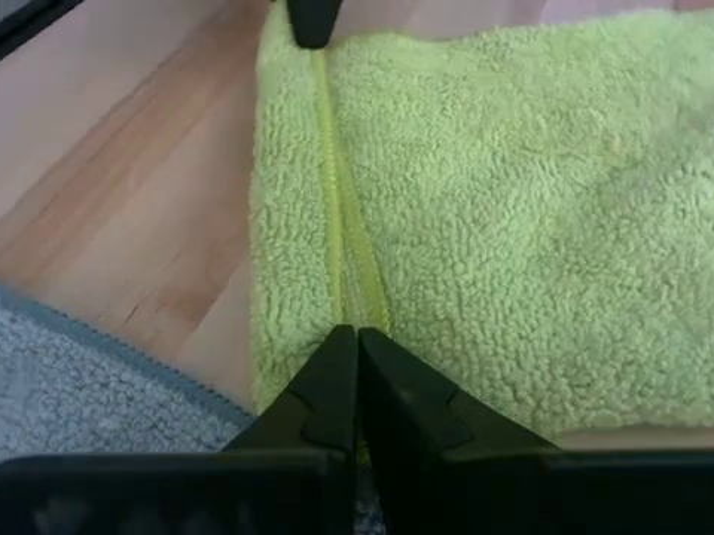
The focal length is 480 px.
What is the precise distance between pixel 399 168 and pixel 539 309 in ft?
0.19

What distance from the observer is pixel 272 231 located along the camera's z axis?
0.13 m

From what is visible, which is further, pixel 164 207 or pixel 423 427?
pixel 164 207

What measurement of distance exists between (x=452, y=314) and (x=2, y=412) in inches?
4.37

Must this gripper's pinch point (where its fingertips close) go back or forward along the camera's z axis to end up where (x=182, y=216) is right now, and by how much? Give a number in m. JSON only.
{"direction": "forward", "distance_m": 0.033}

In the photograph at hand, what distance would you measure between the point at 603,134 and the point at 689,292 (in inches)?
2.26

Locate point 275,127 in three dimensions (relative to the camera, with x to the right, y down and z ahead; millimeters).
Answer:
(-26, -45, 150)

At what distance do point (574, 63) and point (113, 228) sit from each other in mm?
166

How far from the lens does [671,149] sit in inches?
6.02

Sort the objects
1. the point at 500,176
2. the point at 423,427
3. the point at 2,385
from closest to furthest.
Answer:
the point at 423,427 < the point at 2,385 < the point at 500,176

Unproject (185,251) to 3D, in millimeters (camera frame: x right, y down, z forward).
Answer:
(-50, -5, 136)

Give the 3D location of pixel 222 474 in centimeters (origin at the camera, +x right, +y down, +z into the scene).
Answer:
(-1.0, 1.5, 3.3)

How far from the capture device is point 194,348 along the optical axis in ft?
0.40

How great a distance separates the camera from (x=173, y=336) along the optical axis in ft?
0.40

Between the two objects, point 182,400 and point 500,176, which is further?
point 500,176

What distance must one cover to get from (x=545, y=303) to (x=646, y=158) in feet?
0.21

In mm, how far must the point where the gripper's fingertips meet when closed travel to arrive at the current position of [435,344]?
20

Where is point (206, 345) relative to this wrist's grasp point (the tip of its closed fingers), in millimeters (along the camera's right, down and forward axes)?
(-41, 1, 11)

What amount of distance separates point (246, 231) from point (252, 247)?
0.043 ft

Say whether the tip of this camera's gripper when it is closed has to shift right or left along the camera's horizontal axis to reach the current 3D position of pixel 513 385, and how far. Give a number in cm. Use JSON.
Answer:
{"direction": "right", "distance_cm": 3.5}

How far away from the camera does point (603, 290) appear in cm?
13.0

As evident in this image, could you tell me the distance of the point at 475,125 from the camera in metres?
0.16

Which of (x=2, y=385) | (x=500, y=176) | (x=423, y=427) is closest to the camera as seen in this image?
(x=423, y=427)

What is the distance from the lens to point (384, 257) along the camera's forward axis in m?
0.13

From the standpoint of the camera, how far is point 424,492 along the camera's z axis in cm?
6.3

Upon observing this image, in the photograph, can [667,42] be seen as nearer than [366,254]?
No

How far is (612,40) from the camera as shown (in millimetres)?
179
